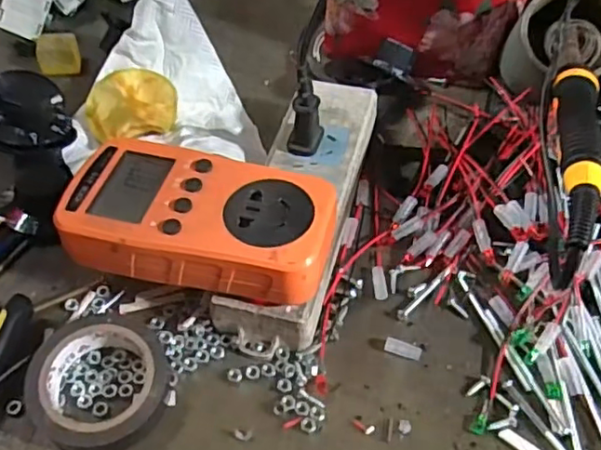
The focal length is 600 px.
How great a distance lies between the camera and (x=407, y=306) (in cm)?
33.0

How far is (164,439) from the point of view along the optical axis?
0.28 meters

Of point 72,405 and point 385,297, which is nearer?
point 72,405

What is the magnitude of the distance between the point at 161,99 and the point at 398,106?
169mm

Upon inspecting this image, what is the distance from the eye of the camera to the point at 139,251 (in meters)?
0.28

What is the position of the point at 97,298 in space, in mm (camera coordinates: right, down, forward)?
(-110, 40, 325)

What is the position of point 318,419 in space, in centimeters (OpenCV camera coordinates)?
(0.9, 9.3, 28.7)

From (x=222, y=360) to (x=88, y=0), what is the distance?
0.33 m

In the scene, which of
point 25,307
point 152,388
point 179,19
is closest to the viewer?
point 152,388

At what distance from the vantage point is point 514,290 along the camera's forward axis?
13.10 inches

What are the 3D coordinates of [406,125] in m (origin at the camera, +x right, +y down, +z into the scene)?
(0.074, -0.070, 0.424)

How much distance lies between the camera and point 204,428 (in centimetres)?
28.6

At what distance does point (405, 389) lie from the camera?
301mm

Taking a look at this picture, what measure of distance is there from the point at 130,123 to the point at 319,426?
0.728ft

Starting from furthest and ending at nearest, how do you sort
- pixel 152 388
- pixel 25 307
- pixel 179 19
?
pixel 179 19
pixel 25 307
pixel 152 388

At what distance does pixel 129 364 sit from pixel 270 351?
0.07 metres

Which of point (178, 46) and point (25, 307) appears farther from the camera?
point (178, 46)

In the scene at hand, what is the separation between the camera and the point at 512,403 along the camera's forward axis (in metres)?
0.30

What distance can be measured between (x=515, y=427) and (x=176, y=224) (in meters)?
0.19

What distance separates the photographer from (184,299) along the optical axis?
0.32 metres

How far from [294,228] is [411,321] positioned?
9.5cm

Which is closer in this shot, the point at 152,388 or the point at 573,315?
the point at 152,388

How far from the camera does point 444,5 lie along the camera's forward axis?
1.349 ft
